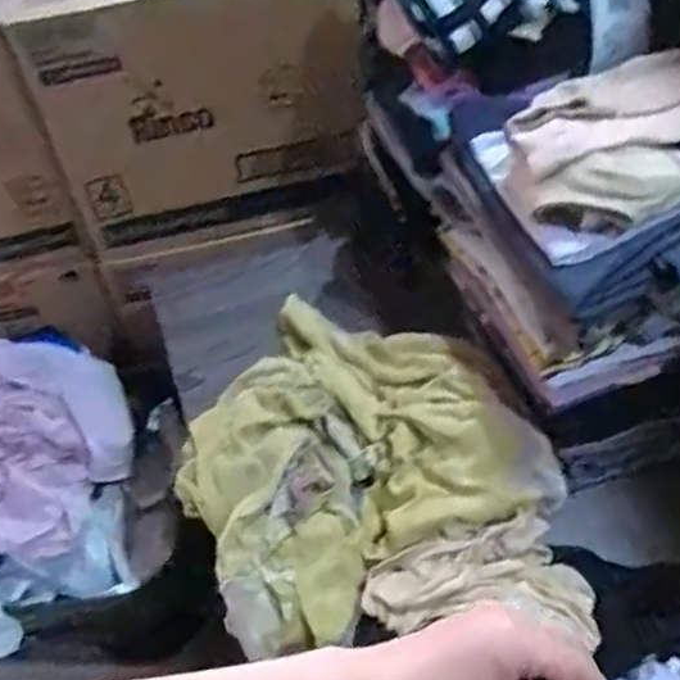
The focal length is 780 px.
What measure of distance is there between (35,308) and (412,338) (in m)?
0.65

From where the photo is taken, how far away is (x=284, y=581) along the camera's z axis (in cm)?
64.9

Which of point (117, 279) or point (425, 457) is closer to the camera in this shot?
point (425, 457)

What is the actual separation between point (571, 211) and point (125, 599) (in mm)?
778

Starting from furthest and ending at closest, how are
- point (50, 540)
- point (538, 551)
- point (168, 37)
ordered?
point (50, 540) > point (168, 37) > point (538, 551)

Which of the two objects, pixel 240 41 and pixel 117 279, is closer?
pixel 240 41

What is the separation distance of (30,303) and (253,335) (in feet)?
1.39

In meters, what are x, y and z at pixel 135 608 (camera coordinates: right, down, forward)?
(-0.275, 0.362, 1.041)

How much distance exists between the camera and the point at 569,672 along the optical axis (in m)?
0.38

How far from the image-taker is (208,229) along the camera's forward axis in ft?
3.68

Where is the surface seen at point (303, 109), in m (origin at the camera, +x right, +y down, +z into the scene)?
(-0.047, -0.298, 1.028)

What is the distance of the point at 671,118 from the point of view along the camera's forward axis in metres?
0.62

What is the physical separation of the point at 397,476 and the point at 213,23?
567 millimetres

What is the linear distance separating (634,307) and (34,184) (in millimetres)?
756

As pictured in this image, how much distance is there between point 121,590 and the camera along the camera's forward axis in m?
1.02

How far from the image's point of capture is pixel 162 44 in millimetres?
925

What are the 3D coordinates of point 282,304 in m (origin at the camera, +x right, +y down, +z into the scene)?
(-0.067, -0.041, 0.919)

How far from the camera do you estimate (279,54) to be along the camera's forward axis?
3.157ft

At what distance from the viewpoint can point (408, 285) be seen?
922mm

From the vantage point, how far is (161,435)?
1.22m

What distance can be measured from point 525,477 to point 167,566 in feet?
1.82

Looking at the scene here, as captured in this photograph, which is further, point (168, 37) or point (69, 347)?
point (69, 347)

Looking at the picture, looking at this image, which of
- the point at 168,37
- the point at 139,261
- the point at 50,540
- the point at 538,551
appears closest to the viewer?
the point at 538,551
